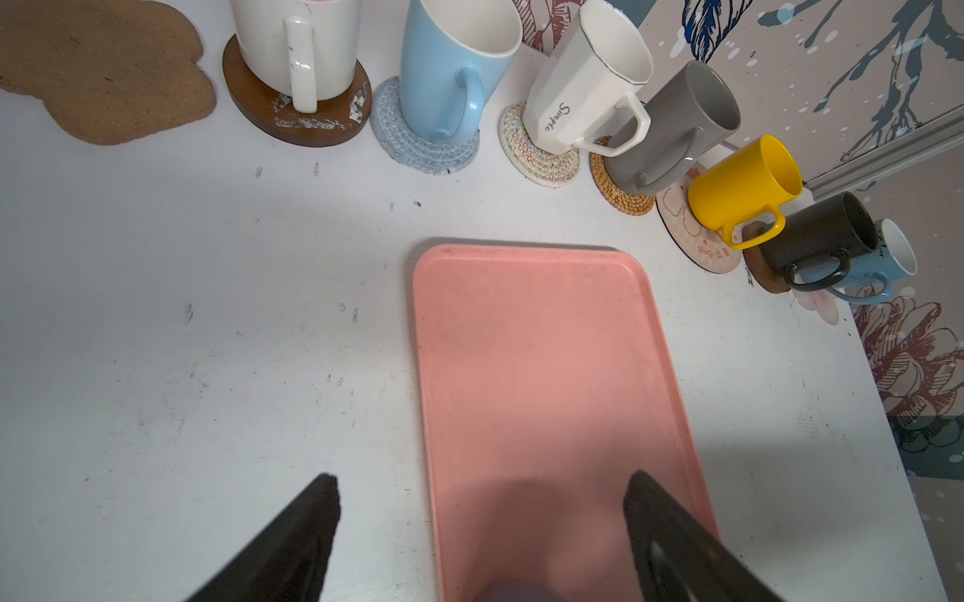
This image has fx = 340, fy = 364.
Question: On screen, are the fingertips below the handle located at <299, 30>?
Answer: Yes.

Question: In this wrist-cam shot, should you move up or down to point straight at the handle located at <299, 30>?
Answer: Up.

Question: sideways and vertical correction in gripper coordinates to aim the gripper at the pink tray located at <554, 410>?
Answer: 6.7 centimetres right; 13.0 centimetres down.

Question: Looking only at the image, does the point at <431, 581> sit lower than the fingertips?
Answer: Yes.

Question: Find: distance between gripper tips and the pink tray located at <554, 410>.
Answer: 21.7 centimetres.

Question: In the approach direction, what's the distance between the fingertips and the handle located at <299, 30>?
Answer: 19.5 centimetres.

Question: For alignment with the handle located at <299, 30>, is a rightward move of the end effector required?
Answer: No.

